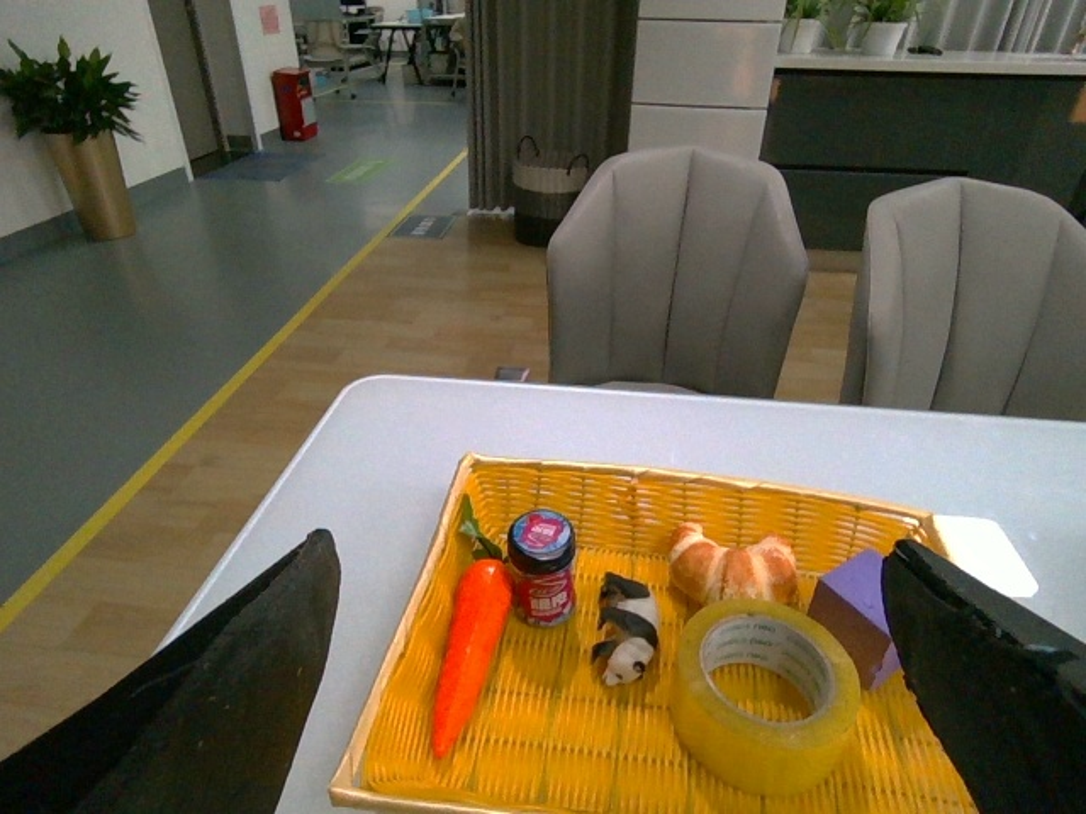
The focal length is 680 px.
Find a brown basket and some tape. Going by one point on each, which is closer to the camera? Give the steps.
Brown basket: pixel (555, 741), depth ≈ 42.3 cm
Tape: pixel (759, 755), depth ≈ 37.7 cm
Compare the depths: 37.7 < 42.3
Closer to the camera: tape
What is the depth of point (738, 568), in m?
0.487
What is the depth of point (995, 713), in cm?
7.7
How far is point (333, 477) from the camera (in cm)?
68.8
